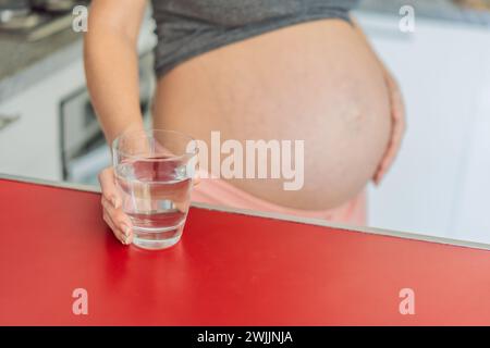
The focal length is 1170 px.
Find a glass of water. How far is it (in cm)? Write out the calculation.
Pixel: (155, 183)
Opposite edges: (152, 129), (158, 248)
Size in pixels = √((158 - 152)² + (248 - 129)²) = 119 px
Actual size ≈ 11.5 cm
Depth = focal length · actual size / size in pixels = 1170 · 11.5 / 119 = 113.1 cm
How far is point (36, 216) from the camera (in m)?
1.17
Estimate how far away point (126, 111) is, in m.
1.26
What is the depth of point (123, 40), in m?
1.32
